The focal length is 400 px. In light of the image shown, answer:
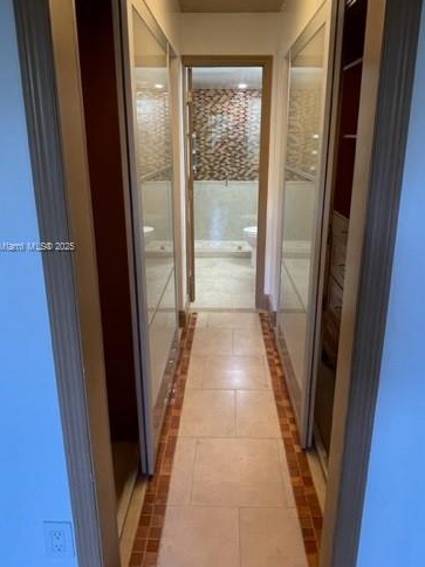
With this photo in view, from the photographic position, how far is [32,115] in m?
0.79

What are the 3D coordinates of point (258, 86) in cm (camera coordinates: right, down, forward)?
(60, -258, 495)

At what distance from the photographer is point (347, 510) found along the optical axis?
3.82 ft

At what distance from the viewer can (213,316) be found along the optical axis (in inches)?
138

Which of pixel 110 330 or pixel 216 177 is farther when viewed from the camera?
pixel 216 177

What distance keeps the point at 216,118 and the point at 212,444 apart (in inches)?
170

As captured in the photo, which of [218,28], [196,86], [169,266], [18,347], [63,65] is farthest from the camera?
[196,86]

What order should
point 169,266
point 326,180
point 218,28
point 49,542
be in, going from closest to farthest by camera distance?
point 49,542, point 326,180, point 169,266, point 218,28

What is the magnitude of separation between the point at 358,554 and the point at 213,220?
4776mm

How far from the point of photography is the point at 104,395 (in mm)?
1158

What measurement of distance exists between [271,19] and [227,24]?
1.07 feet

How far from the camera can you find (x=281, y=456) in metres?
2.03

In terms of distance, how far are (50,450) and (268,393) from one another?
1.61 m

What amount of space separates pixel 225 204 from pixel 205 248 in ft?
2.34

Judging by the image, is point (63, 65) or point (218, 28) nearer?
point (63, 65)

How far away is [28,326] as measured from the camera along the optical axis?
0.96 metres

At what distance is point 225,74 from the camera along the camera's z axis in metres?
4.45

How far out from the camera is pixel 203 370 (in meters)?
2.71

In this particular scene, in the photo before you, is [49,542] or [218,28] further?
[218,28]

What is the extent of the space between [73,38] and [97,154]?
2.45 ft

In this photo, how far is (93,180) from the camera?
63.3 inches

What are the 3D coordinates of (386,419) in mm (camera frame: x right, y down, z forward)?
(461, 356, 1073)

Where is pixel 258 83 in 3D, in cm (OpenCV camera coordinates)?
(59, -257, 487)
